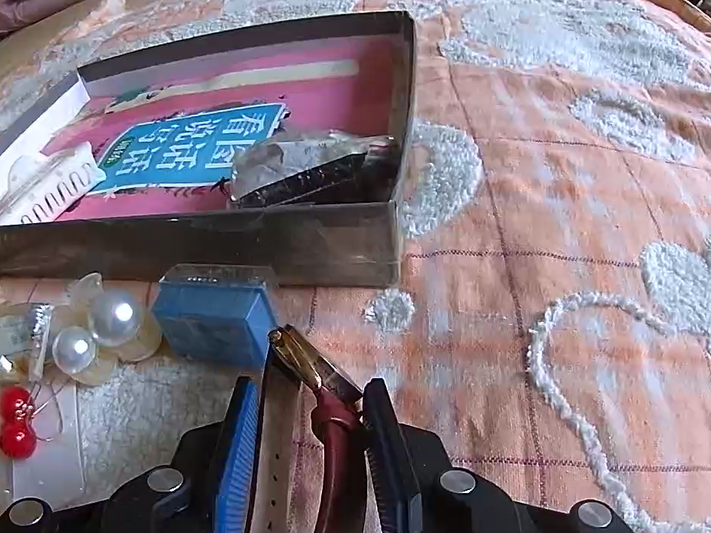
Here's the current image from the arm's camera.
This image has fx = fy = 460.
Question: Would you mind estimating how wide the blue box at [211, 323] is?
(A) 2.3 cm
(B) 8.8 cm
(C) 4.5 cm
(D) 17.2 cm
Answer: (C)

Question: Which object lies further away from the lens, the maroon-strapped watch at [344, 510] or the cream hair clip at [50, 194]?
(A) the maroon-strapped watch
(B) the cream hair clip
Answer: (B)

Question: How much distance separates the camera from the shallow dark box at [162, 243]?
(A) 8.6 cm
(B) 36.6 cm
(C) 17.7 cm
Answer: (C)

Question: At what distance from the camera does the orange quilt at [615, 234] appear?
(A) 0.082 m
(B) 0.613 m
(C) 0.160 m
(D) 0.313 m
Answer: (C)

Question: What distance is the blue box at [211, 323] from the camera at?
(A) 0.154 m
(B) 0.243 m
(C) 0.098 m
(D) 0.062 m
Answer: (A)

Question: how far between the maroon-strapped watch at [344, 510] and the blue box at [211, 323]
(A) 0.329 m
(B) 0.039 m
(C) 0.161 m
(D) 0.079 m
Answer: (D)

